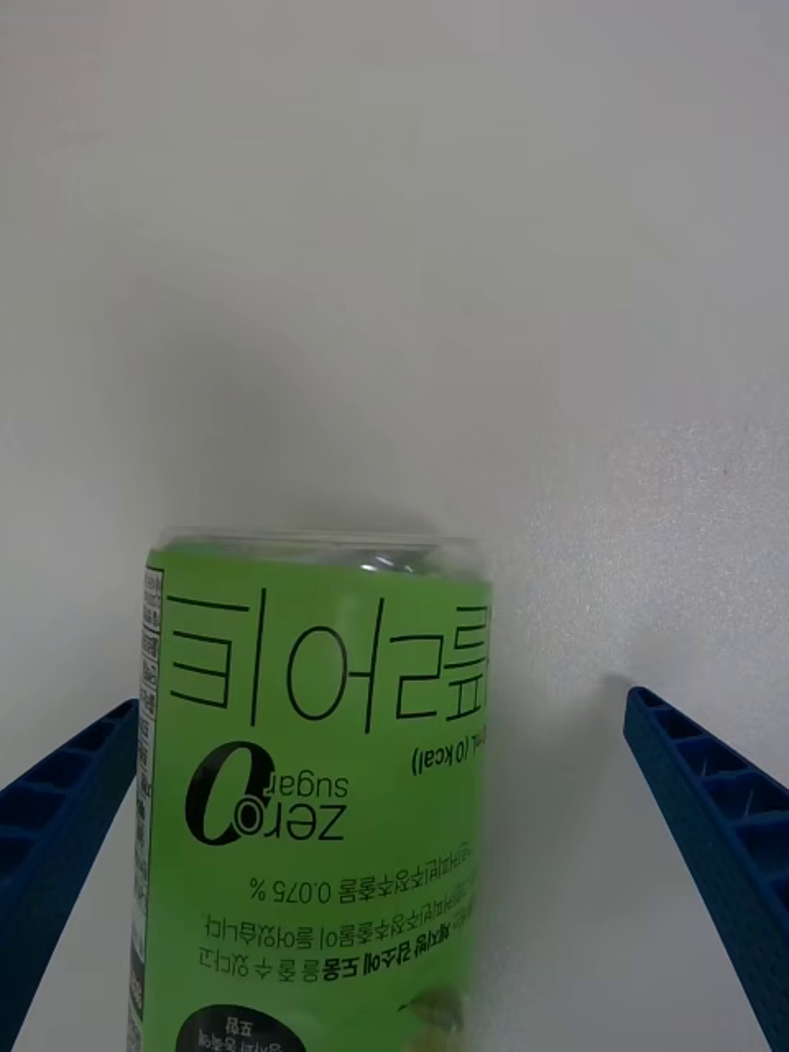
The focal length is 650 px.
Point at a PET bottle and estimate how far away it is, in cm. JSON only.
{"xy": [313, 788], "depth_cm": 9.3}
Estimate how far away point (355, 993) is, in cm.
9.5
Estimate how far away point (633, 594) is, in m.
0.14
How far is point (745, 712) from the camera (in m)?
0.14
